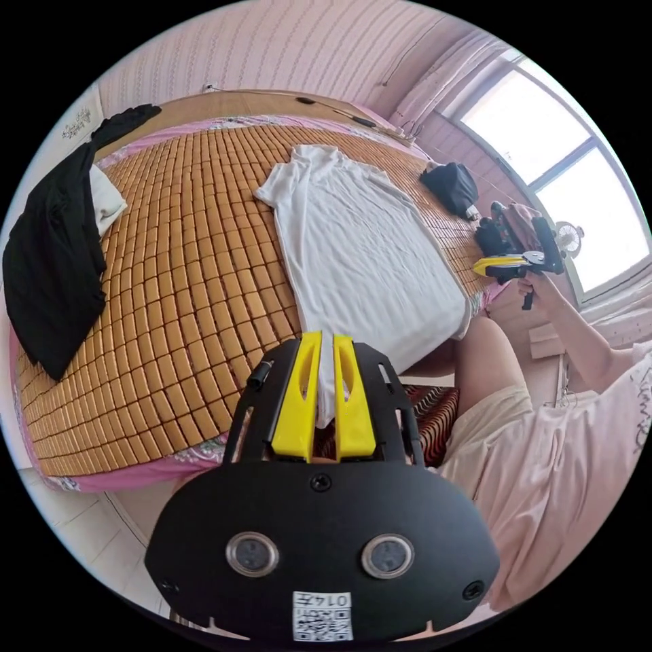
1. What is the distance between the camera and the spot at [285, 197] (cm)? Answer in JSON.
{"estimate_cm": 33.8}
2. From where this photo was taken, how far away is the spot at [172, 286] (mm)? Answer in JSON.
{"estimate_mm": 227}
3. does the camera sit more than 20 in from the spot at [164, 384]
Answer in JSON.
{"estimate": false}
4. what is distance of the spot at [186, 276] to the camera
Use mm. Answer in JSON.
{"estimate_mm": 239}
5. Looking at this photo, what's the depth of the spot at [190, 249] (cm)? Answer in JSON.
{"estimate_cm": 24.9}
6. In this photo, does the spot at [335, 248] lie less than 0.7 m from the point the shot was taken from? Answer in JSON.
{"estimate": true}
